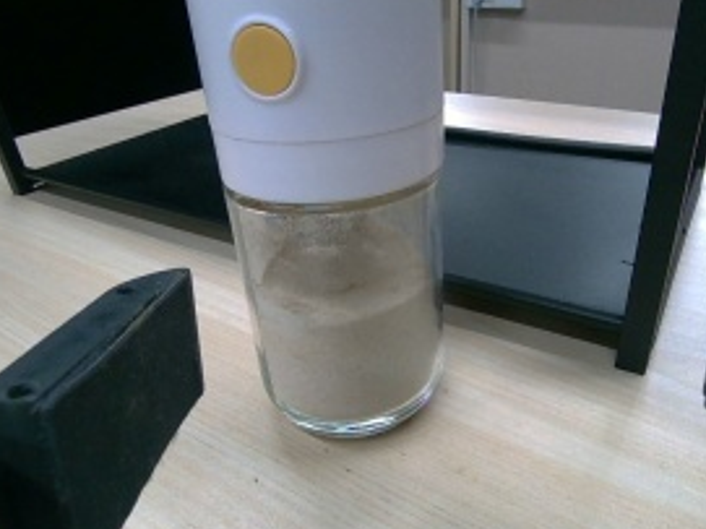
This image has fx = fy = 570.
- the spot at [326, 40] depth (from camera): 11.7 cm
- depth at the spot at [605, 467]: 16.2 cm
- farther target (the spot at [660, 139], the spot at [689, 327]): the spot at [689, 327]
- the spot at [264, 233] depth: 14.6 cm
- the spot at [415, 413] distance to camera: 18.8 cm
